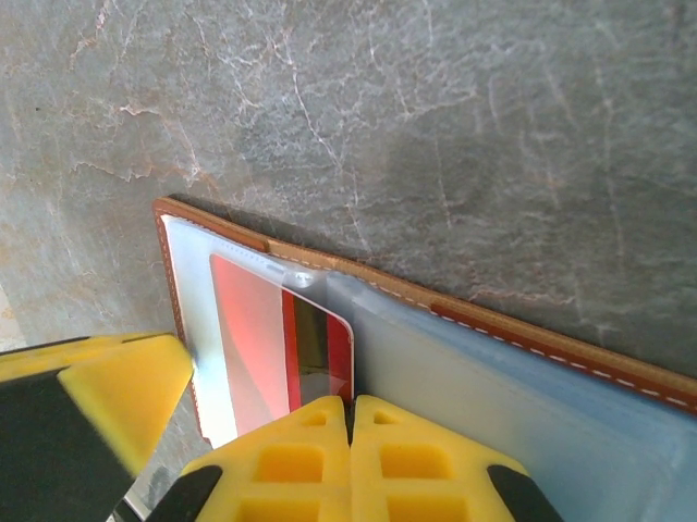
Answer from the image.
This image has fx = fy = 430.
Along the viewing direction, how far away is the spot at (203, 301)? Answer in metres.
0.129 metres
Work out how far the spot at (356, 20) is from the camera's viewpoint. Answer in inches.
2.8 inches
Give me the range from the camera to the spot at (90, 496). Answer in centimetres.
10.9 centimetres
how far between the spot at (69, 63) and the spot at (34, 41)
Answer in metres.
0.028 metres
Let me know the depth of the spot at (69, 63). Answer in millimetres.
147 millimetres
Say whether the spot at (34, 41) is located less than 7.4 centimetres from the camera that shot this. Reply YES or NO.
NO
